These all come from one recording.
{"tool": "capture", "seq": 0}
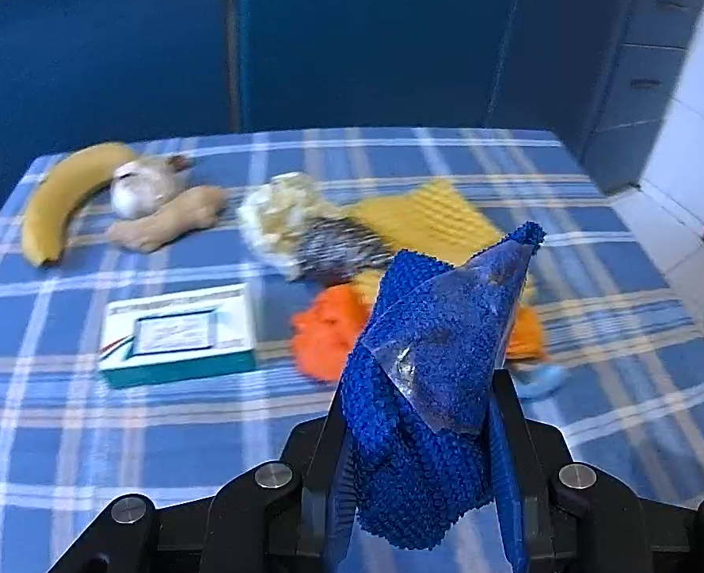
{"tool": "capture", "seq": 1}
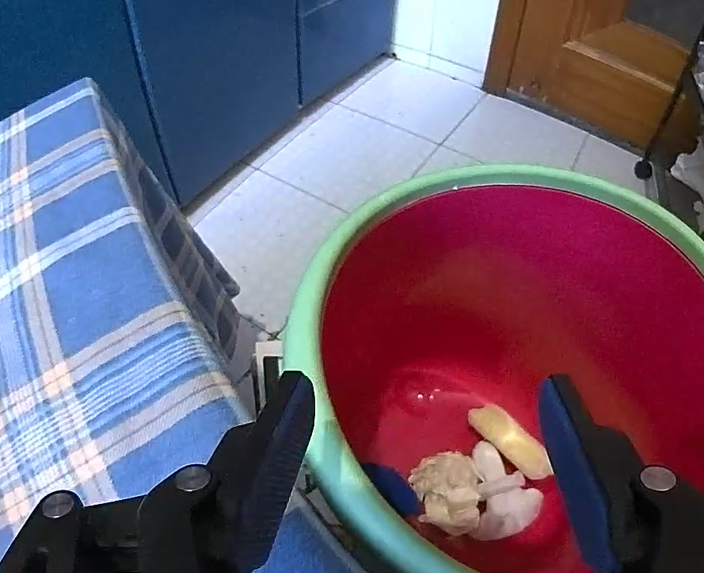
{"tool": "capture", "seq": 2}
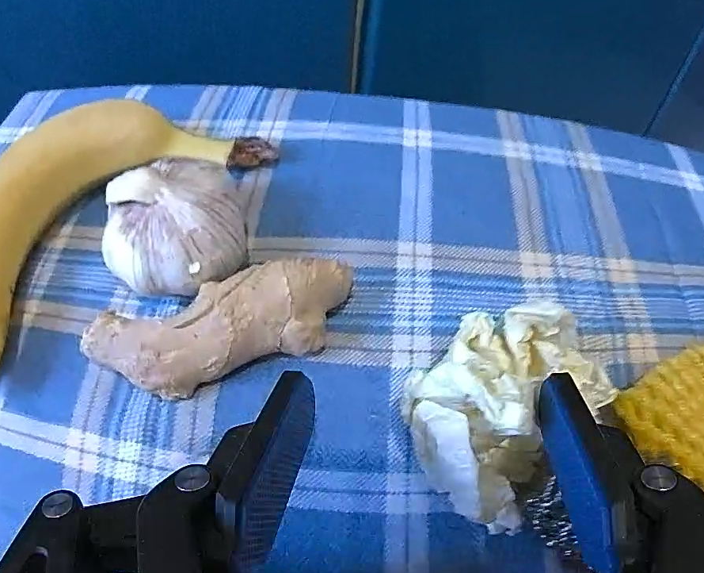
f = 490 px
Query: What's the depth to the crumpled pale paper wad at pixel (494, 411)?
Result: 11.2 cm
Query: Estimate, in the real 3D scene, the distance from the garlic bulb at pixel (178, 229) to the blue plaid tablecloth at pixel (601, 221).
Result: 17.3 cm
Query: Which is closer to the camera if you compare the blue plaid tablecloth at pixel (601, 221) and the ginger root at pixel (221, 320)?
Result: the ginger root
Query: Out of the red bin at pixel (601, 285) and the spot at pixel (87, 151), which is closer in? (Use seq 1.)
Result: the spot at pixel (87, 151)
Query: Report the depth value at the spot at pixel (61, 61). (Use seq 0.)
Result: 46.1 cm
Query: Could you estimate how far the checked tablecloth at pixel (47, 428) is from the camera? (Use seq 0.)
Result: 23.0 cm
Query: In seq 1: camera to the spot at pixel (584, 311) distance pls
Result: 32.3 cm
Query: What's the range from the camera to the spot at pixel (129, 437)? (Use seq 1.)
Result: 16.2 cm
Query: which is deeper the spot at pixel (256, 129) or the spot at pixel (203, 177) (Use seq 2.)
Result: the spot at pixel (256, 129)
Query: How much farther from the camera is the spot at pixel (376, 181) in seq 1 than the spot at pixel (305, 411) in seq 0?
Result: 78.0 cm
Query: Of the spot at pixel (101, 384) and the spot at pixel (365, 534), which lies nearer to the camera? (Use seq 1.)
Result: the spot at pixel (365, 534)
